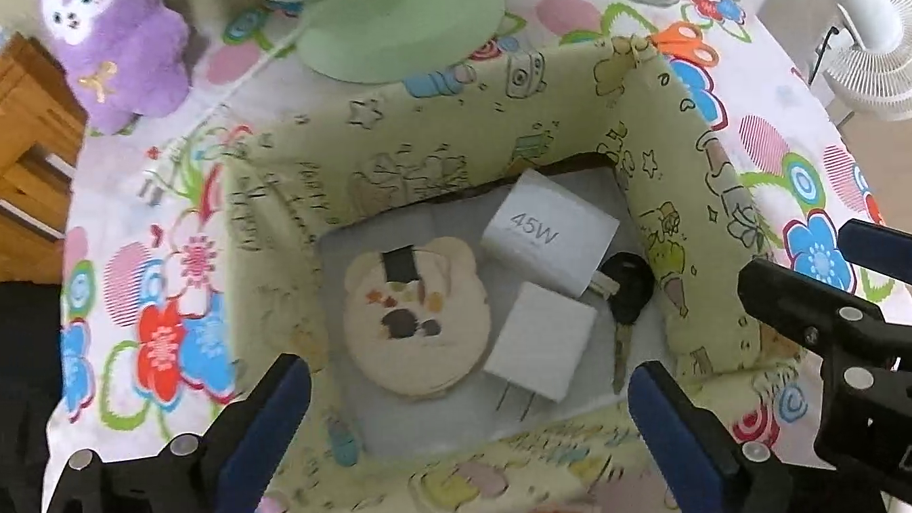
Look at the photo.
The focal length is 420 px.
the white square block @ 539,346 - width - 3.8 centimetres.
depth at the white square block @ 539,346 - 18.1 centimetres.
